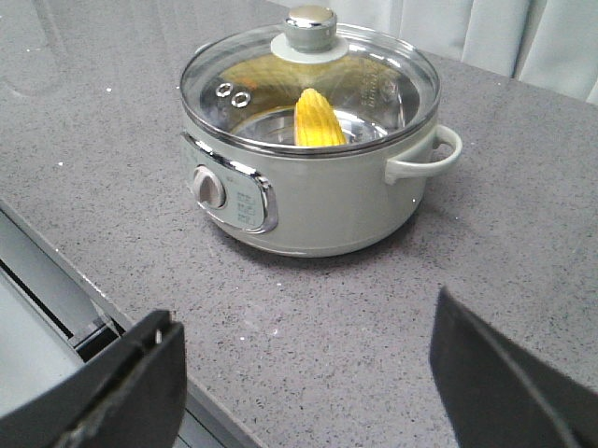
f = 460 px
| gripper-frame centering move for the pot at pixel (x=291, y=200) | 8 mm left; 49 mm down. |
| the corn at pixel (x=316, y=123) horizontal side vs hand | Right. |
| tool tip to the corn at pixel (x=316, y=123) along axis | 354 mm. |
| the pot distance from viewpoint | 369 mm. |
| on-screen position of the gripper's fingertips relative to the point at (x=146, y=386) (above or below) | Above. |
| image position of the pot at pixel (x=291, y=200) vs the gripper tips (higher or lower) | Higher. |
